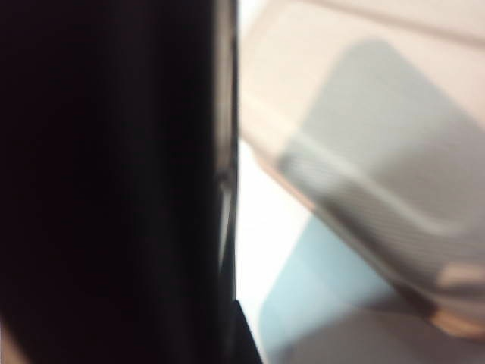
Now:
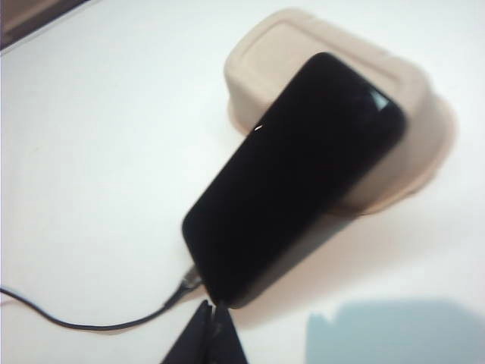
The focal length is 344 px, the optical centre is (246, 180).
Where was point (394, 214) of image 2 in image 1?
out of view
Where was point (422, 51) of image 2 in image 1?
out of view
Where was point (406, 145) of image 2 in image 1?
out of view
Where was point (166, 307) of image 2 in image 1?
out of view
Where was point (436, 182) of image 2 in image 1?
out of view
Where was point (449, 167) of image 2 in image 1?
out of view
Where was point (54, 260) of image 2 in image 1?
out of view
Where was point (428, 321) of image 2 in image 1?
out of view
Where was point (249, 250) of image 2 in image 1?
out of view
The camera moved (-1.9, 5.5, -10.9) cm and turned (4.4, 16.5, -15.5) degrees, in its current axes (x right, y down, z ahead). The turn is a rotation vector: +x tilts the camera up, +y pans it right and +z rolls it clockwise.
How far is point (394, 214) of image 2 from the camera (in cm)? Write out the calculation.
In image 1: out of view, so can't triangulate
Estimated depth ≈ 22.8 cm
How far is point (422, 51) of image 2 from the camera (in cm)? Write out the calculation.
In image 1: out of view, so can't triangulate
Estimated depth ≈ 27.1 cm
